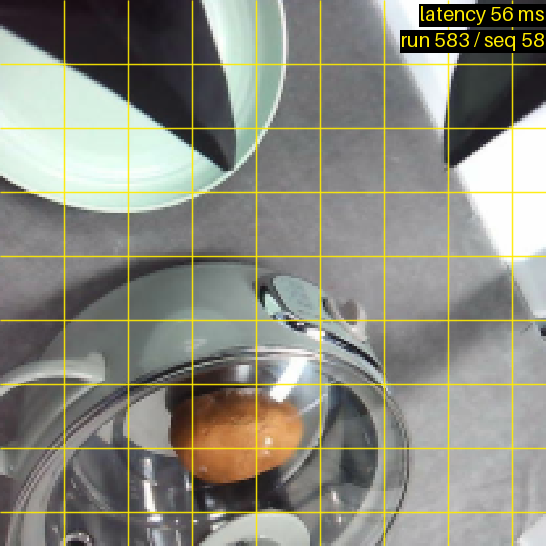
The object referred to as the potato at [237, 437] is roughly nine centimetres long.
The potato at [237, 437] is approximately six centimetres in width.
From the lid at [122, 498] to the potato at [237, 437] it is eleven centimetres.
